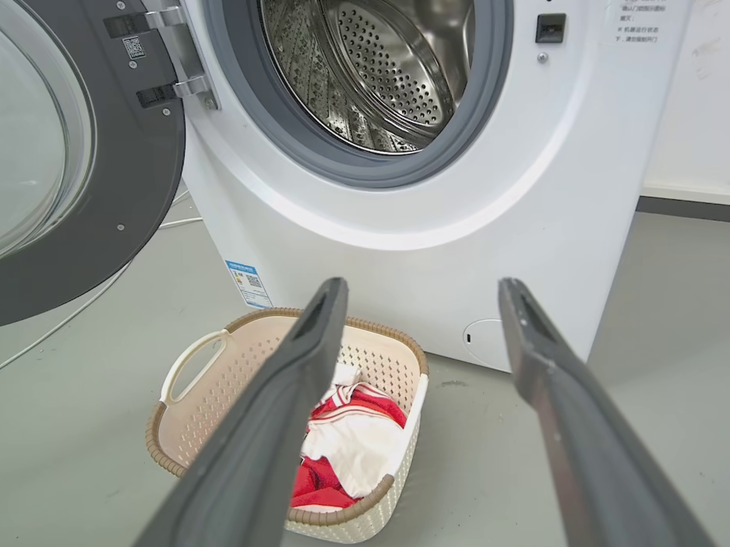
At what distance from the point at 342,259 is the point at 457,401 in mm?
279

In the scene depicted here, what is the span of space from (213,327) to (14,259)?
1.248ft

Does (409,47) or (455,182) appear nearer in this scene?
(455,182)

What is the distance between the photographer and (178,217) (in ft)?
4.005

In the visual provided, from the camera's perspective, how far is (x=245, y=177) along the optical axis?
56.2 centimetres

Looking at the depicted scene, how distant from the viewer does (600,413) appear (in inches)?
2.58

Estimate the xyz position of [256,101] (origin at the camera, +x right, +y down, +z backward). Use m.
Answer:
(-0.133, -0.213, -0.491)

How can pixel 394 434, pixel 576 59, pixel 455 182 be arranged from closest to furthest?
pixel 576 59, pixel 455 182, pixel 394 434

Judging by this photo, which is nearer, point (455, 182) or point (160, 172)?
point (455, 182)

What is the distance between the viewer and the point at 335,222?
545 millimetres

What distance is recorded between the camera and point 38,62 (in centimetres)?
39.0

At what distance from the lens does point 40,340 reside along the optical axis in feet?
2.895

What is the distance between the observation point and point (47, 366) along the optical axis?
812 millimetres

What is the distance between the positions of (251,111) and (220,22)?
0.322 ft

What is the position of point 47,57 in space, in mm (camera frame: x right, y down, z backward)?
(-305, -208, -394)

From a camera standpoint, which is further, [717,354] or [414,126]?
[414,126]

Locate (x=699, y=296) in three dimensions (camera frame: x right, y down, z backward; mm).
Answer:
(621, 44, -639)

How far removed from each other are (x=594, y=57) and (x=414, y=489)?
1.692ft

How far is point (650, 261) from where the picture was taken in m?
0.733

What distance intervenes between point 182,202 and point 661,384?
4.348ft

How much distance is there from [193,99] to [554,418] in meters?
0.578

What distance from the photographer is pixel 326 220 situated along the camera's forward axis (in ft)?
1.805

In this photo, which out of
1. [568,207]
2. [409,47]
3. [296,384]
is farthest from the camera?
[409,47]
